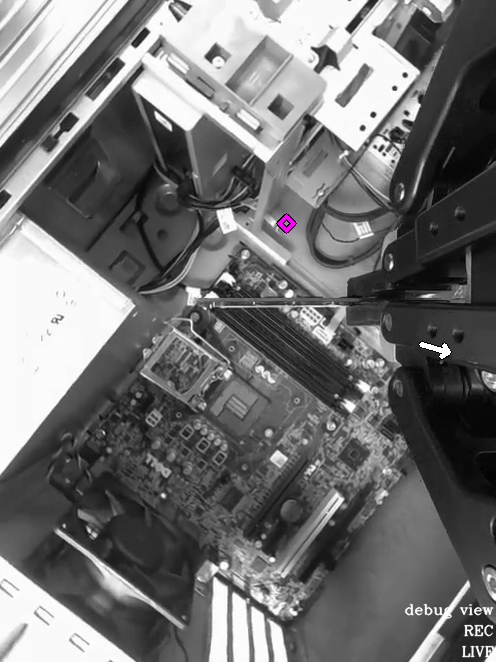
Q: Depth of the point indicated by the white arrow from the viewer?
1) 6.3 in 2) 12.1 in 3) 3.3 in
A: 3)
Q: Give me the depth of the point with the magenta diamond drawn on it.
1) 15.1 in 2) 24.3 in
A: 1)
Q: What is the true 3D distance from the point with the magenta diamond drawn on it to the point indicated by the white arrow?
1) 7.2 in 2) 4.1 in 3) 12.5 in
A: 3)
